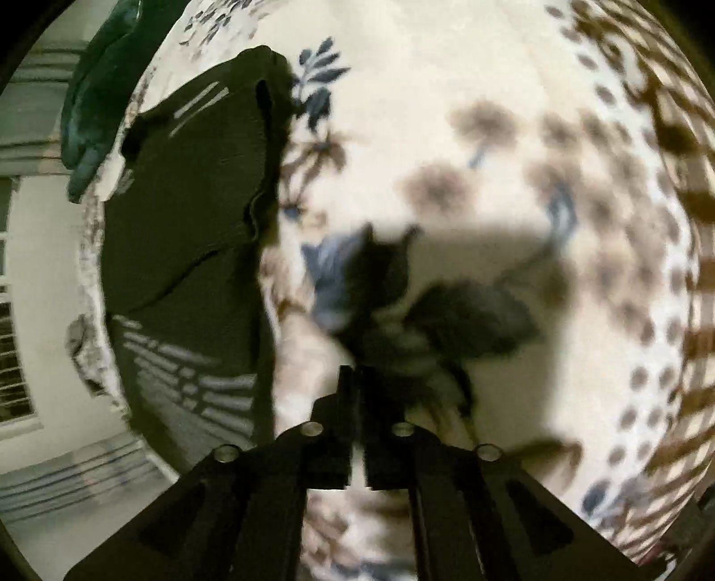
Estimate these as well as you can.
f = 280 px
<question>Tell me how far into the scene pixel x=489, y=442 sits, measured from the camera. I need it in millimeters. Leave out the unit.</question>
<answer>99</answer>
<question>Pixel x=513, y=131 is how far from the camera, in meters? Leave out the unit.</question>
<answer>0.080</answer>
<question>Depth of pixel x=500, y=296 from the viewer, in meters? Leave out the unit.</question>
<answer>0.093</answer>
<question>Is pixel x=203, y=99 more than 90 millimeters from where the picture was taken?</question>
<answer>yes</answer>
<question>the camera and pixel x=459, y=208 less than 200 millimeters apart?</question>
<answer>yes</answer>
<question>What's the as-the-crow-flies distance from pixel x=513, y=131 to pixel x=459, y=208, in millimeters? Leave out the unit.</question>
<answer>41</answer>
